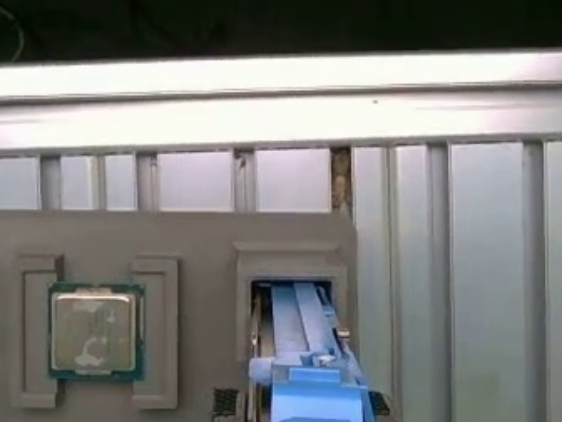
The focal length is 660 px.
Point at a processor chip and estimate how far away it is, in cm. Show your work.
Location: (96, 320)
Edge pixels: (95, 285), (95, 379)
Size in the image = 379 - 285 = 94 px
Actual size ≈ 3.6 cm
Depth = focal length * actual size / size in the image = 660 * 3.6 / 94 = 25.3 cm
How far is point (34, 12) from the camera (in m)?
1.067
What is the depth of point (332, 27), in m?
1.077
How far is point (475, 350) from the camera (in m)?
0.274
